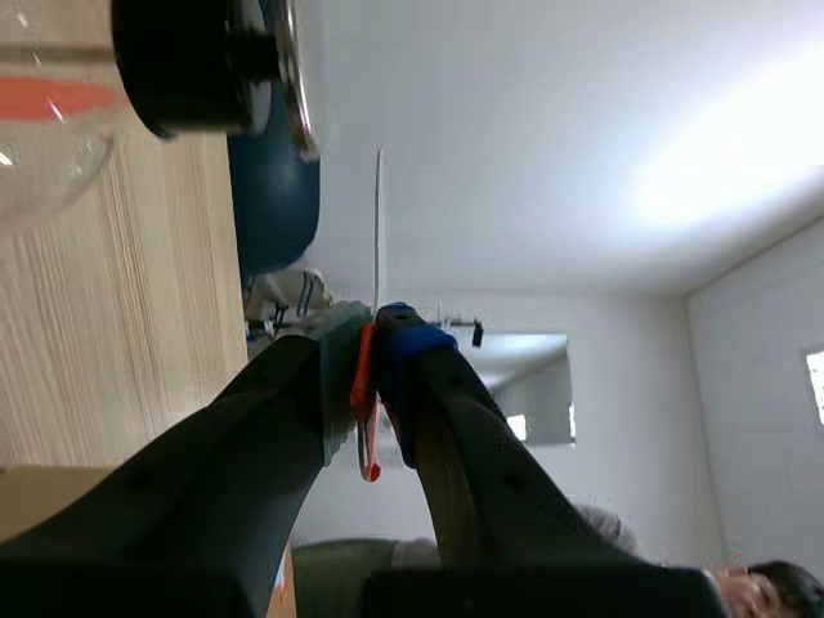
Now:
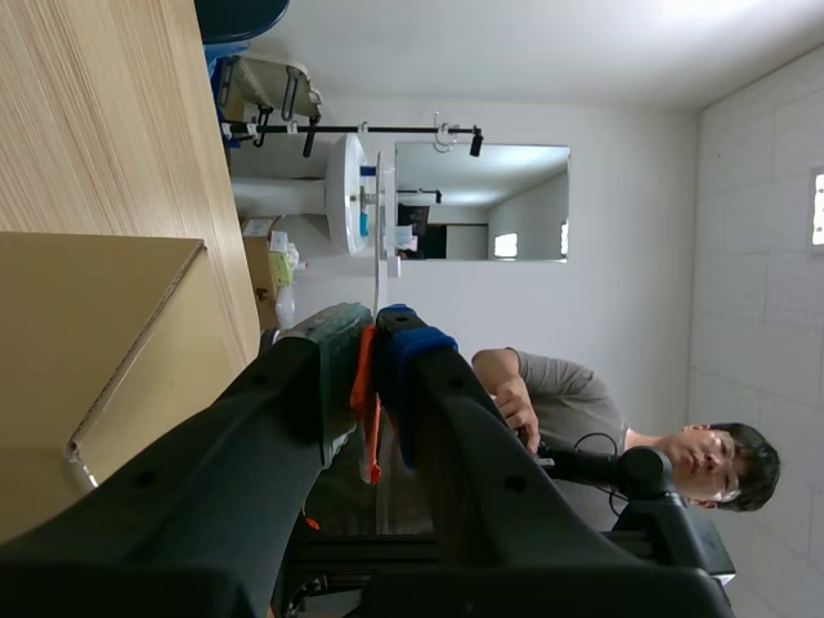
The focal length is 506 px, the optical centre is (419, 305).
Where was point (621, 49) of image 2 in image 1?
[602, 250]
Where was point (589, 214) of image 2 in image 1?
[593, 396]
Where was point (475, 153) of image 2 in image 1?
[477, 344]
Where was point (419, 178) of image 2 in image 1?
hidden
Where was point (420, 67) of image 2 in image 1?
[423, 269]
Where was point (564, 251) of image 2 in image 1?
[573, 434]
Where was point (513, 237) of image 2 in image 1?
[521, 419]
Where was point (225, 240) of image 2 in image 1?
hidden
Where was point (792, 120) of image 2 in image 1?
[769, 305]
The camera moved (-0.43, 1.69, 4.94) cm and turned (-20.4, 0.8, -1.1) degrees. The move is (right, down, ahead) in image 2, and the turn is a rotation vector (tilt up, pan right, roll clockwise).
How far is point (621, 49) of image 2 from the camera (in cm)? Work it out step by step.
Same point in image 1: (602, 250)
Lens distortion: small
With the camera's turn undone = (602, 250) rotated by (20.4, -0.8, 1.1) degrees = (617, 57)
Disparity in y = 57 - 49 = 8 px, too small to triangulate
Estimated depth ~ 189.7 cm
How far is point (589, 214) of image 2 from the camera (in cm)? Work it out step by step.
Same point in image 1: (593, 396)
Lens distortion: small
With the camera's turn undone = (593, 396) rotated by (20.4, -0.8, 1.1) degrees = (585, 217)
Disparity in x = 585 - 589 = -4 px, too small to triangulate
Estimated depth ~ 253.2 cm
